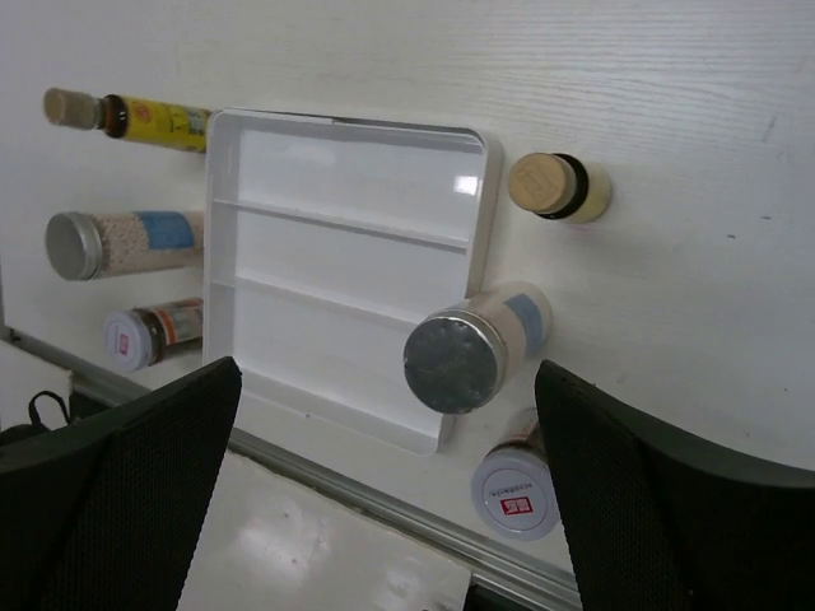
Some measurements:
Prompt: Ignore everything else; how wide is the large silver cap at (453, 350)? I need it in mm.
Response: It's about 57 mm across.

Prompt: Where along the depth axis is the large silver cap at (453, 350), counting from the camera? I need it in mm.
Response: Around 272 mm.

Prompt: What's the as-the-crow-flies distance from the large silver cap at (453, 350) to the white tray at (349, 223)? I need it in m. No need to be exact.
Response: Straight line: 0.22 m.

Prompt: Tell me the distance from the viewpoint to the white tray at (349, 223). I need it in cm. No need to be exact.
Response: Looks like 45 cm.

